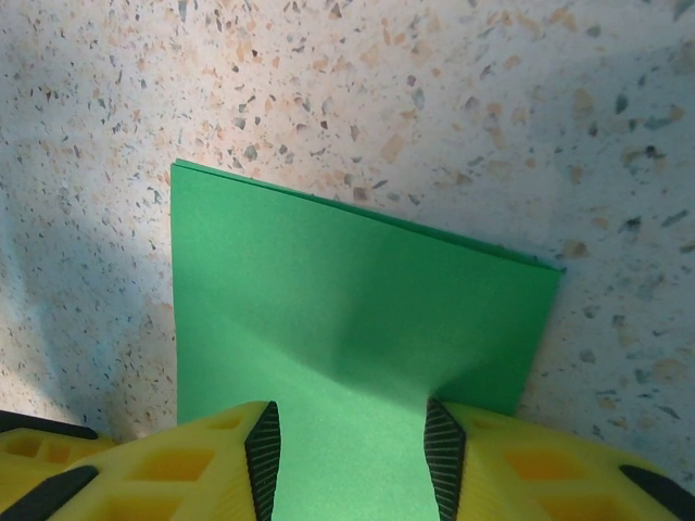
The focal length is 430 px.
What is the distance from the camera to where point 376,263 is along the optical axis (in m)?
0.088

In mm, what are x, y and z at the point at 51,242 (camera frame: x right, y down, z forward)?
(-107, -8, 151)

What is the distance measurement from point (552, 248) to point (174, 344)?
110 millimetres

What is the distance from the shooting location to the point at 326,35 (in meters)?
0.081

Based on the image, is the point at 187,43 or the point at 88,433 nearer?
the point at 187,43

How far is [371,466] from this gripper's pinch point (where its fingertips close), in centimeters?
2.0

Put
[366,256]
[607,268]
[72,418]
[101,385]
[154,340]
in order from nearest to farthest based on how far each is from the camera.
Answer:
1. [607,268]
2. [366,256]
3. [154,340]
4. [101,385]
5. [72,418]

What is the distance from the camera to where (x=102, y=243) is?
13.6 cm

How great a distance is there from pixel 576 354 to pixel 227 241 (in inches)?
3.20

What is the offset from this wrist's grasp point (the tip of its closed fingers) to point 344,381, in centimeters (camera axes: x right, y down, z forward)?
(-0.2, -0.7, 0.9)

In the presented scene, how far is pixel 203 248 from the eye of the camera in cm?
11.3

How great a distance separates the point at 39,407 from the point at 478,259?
21.6cm

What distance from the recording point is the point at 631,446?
75mm

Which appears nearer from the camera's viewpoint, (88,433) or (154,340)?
(154,340)

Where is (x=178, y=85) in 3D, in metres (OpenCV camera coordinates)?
(-0.041, -0.044, 0.102)

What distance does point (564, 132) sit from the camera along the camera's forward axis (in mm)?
67

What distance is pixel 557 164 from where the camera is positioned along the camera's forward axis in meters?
0.068

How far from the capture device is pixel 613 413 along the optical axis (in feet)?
0.245

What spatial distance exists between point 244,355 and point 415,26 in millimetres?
89

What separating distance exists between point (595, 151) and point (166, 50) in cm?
9.6

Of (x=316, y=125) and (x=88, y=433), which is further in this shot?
(x=88, y=433)

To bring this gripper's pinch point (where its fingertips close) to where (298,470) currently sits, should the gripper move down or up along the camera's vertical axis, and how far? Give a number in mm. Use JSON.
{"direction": "down", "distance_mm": 23}

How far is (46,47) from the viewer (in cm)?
12.3

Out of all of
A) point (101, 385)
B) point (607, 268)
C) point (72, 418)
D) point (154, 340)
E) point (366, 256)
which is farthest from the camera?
point (72, 418)

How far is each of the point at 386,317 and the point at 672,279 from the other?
0.050 m

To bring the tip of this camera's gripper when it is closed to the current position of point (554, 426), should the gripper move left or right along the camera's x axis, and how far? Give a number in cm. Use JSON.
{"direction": "right", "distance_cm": 3.8}

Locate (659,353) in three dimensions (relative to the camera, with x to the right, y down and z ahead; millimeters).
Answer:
(51, 14, 69)
